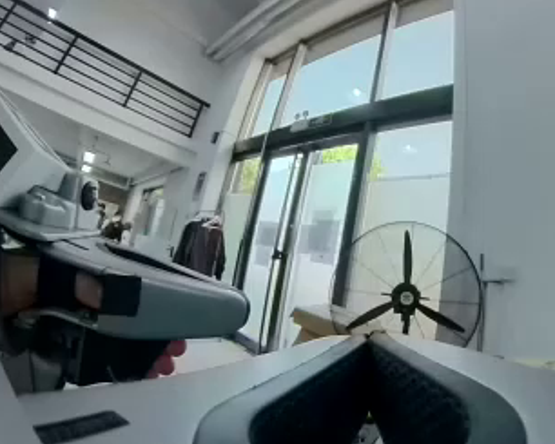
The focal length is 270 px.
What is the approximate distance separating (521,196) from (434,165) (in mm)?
819

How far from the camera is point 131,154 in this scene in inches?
211.67

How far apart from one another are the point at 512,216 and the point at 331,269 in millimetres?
1555

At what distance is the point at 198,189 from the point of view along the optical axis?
4.25 metres

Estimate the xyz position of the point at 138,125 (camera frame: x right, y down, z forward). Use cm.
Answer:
(-222.0, -141.7, 424.0)

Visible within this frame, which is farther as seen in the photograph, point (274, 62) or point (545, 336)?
point (274, 62)

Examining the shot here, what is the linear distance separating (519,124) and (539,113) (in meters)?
0.14

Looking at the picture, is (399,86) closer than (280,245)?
Yes

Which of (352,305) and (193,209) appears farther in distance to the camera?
(193,209)

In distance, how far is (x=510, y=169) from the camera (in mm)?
1111

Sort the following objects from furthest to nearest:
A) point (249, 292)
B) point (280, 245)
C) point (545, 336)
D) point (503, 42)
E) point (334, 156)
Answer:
point (249, 292) > point (280, 245) > point (334, 156) > point (503, 42) > point (545, 336)

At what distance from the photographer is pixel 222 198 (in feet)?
13.71

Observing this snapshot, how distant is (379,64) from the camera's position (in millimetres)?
2356

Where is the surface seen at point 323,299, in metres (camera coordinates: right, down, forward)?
(0.378, 0.685, 2.372)

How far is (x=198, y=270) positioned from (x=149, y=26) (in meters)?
3.99

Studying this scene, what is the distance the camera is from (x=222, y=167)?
418.3 centimetres

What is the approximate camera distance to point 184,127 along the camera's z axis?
15.634 feet

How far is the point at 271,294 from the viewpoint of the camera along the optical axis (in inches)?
112.95

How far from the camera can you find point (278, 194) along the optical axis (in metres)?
3.19

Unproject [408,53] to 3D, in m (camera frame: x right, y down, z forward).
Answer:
(1.185, -1.679, 2.186)

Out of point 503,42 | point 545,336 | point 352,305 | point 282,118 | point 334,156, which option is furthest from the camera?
point 282,118

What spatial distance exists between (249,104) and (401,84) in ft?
8.87

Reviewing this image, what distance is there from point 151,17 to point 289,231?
432.0cm
